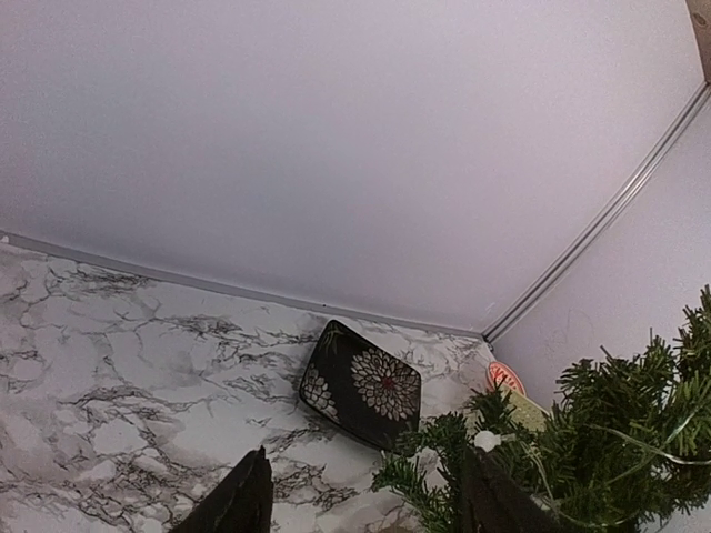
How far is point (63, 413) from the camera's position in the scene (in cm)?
27.6

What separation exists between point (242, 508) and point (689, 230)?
38.69 inches

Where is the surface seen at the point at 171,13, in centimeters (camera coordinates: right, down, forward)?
(-20.6, -28.1, 30.1)

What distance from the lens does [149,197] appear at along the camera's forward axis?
1.439ft

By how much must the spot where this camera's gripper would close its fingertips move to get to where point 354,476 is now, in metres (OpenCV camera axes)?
(-0.011, 0.208, 0.341)

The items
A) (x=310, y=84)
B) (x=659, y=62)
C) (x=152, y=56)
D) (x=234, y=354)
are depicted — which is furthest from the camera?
(x=659, y=62)

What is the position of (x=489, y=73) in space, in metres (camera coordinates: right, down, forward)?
(0.187, -0.295, 0.479)

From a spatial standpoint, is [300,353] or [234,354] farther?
[300,353]

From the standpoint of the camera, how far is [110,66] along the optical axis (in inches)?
12.21

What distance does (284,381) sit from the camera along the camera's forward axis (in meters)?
0.493

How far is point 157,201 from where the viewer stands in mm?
446

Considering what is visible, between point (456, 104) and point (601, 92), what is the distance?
0.335 m

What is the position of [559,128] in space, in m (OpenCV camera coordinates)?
(0.362, -0.268, 0.589)

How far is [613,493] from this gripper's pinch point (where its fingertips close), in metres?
0.177

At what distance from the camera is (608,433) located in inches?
7.01

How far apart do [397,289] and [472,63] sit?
44.2cm

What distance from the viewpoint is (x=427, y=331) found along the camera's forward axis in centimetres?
81.9

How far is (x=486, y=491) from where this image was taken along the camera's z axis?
71mm

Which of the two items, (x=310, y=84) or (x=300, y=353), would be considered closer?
(x=310, y=84)

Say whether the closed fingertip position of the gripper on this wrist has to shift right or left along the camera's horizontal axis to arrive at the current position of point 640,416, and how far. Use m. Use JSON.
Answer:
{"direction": "right", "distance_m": 0.162}

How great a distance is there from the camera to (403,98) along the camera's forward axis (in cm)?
47.0

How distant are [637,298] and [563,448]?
74.3 cm

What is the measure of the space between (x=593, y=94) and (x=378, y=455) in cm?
72.2

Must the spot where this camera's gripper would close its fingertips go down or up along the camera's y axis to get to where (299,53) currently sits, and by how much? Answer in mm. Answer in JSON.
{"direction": "up", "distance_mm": 313}

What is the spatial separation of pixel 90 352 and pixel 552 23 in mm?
774

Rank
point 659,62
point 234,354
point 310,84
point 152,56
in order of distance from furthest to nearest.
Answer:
1. point 659,62
2. point 234,354
3. point 310,84
4. point 152,56

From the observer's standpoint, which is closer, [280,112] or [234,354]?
[280,112]
